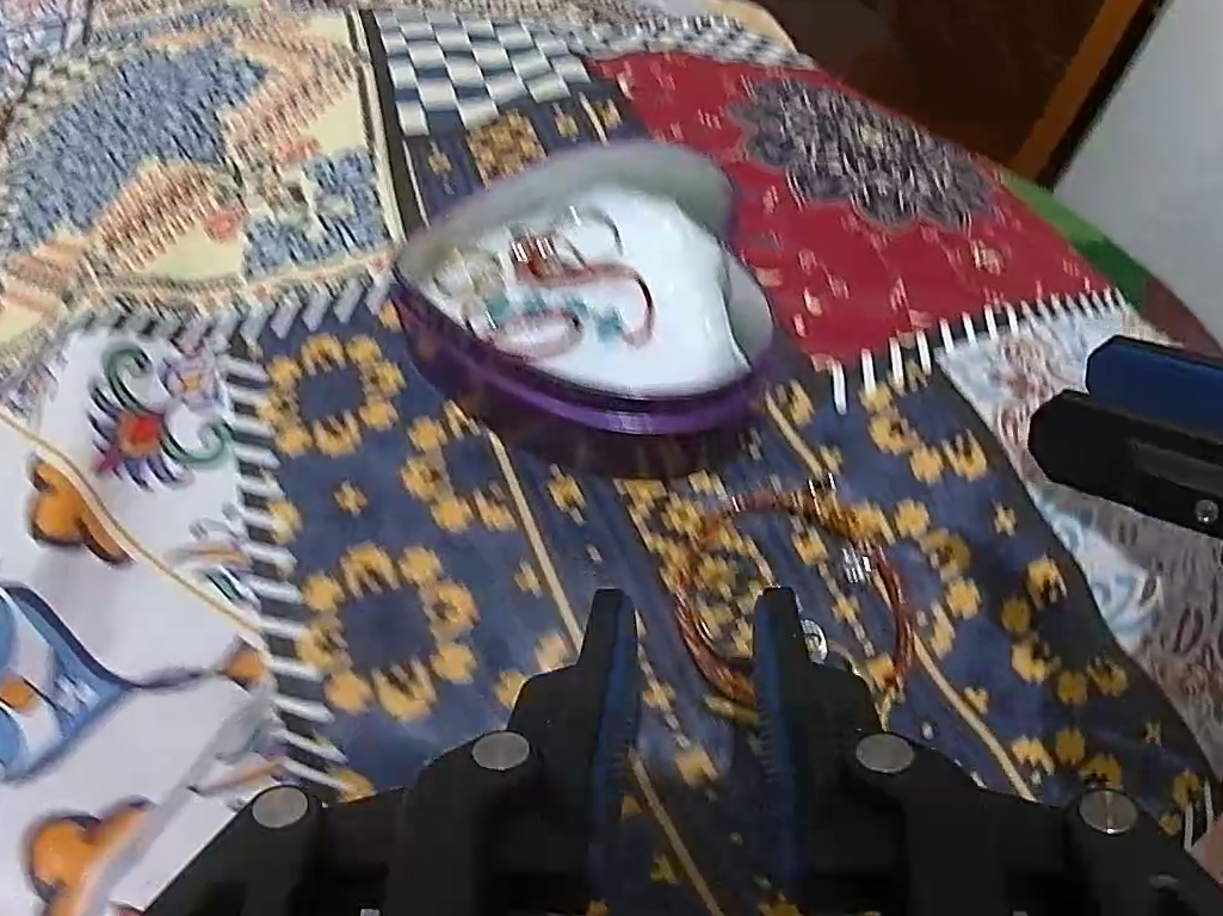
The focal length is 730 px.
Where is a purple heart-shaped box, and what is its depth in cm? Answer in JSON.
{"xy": [570, 421], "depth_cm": 16.3}
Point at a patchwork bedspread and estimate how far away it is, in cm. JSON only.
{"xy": [127, 528], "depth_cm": 13.7}
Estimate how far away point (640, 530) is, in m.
0.173
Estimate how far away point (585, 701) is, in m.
0.089
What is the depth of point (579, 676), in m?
0.094
